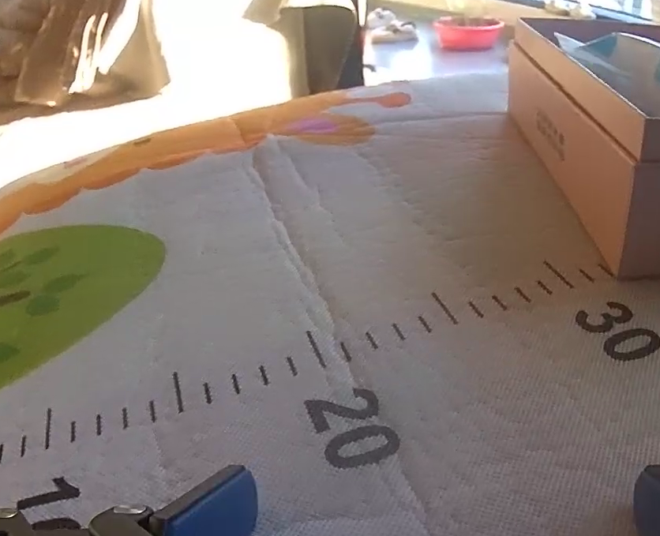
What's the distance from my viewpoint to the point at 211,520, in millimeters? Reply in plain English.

Depth: 119 millimetres.

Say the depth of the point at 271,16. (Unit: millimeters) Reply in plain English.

848 millimetres, roughly.

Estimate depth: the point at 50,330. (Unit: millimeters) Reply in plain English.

Depth: 233 millimetres.

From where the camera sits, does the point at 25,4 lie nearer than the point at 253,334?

Nope.

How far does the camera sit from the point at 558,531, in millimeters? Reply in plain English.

Close to 131 millimetres.

